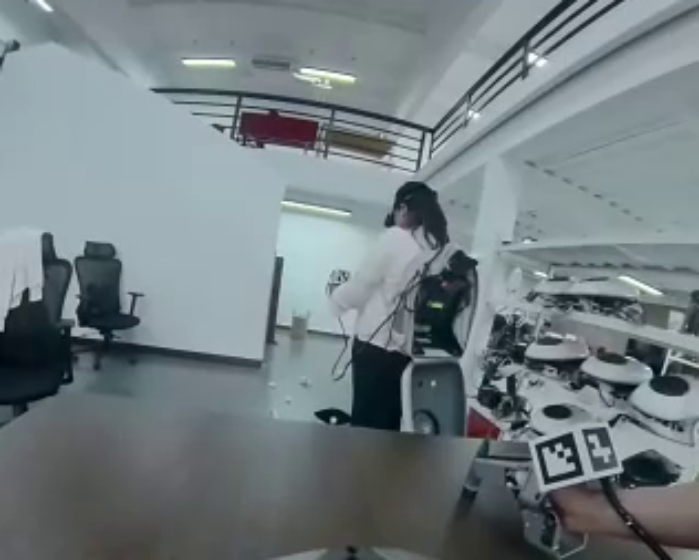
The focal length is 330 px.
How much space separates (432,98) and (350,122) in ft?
7.818

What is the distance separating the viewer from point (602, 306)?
1629 millimetres

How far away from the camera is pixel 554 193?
11.885ft

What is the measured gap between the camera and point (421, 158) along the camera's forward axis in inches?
209.34

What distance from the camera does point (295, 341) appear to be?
5.079m

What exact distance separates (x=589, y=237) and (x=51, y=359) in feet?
9.867

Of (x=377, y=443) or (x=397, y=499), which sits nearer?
(x=397, y=499)

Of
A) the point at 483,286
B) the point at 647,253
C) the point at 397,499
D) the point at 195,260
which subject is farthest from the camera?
the point at 195,260

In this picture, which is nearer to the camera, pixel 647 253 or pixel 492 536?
pixel 492 536

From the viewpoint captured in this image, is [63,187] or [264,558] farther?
[63,187]

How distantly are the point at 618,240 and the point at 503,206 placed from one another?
1333 mm

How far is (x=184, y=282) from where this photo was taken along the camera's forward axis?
3313 mm

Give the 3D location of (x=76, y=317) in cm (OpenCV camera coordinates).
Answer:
(-285.4, 21.3, 296.2)

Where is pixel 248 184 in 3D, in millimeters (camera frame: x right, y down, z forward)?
(-1010, -1001, 3467)

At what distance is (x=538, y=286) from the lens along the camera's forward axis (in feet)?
7.152

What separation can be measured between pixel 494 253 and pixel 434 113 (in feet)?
18.222

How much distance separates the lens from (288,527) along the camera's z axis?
29.7 cm

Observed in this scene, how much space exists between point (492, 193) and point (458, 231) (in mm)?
3363

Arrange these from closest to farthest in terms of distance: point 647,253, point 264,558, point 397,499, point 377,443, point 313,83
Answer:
1. point 264,558
2. point 397,499
3. point 377,443
4. point 647,253
5. point 313,83

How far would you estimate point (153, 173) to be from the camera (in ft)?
10.632

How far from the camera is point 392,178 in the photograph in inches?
202.75

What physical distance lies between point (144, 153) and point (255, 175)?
1169 mm

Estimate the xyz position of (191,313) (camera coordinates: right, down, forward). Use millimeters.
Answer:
(-1648, 284, 3327)
